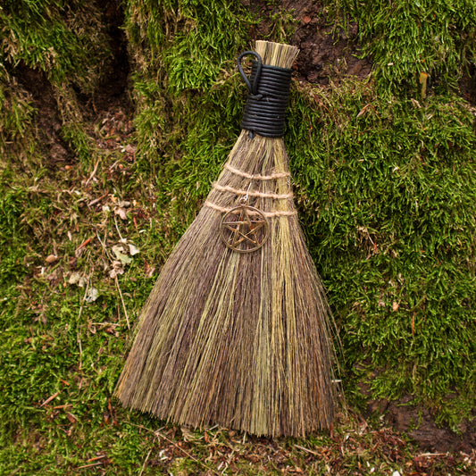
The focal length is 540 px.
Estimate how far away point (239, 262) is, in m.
0.37
